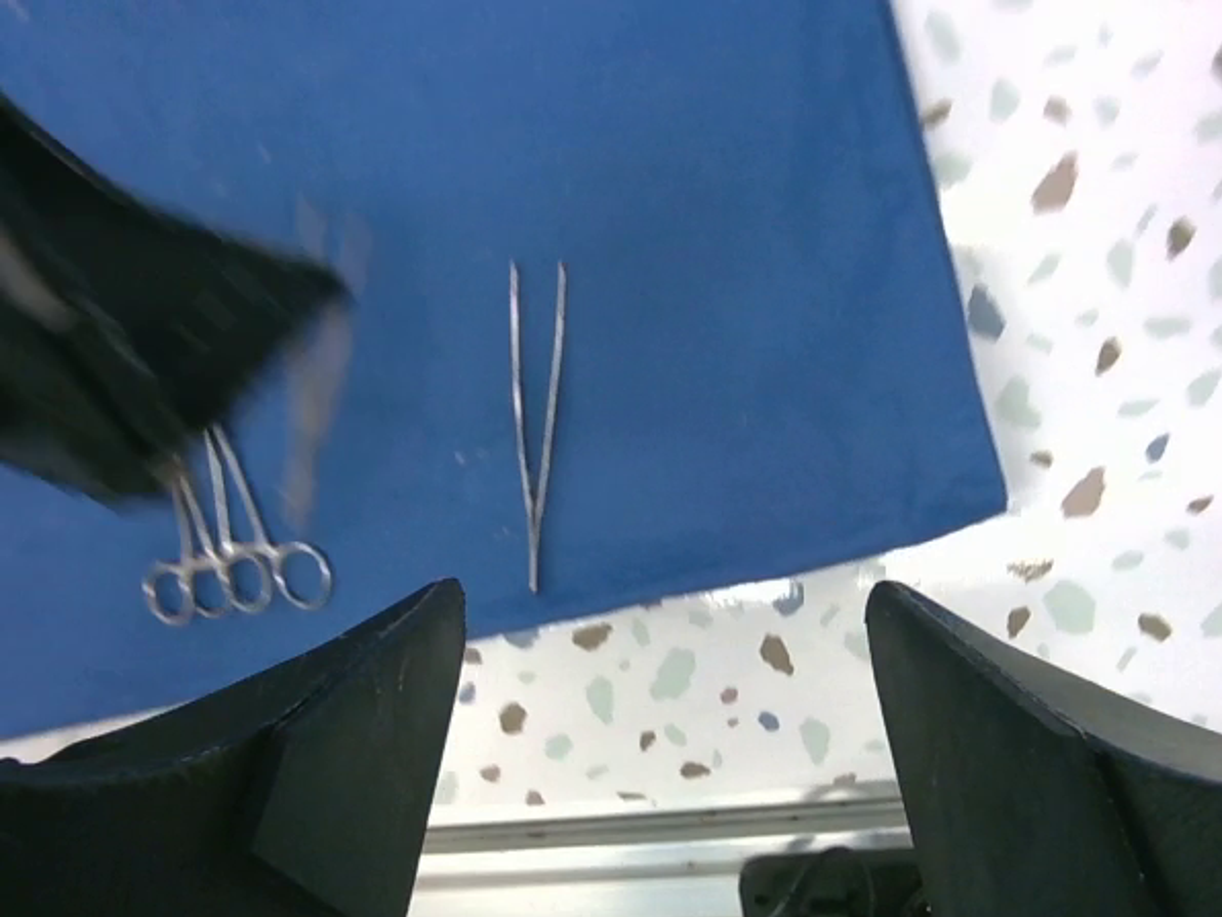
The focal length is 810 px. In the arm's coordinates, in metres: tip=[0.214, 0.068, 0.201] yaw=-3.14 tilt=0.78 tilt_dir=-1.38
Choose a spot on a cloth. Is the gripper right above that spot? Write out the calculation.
Cloth: pixel (771, 415)
Where the gripper would land: (749, 497)
Error right in the image ≈ 0.008 m
Error up in the image ≈ 0.033 m
Image right, in the arm's axes = (cos(yaw), sin(yaw)) = (cos(-3.14), sin(-3.14)) = (-1.000, -0.002)
Image up, in the arm's axes = (-sin(yaw), cos(yaw)) = (0.002, -1.000)
Move = error right × image right + error up × image up = 0.008 × (-1.000, -0.002) + 0.033 × (0.002, -1.000) = (-0.008, -0.033) m
Target = tip + move = (0.214, 0.068) + (-0.008, -0.033) = (0.206, 0.035) m
Distance to move = √((-0.008)² + (-0.033)²) = 0.034 m
Lined up (within 0.02 m)? 0.034 ≥ 0.02, so no
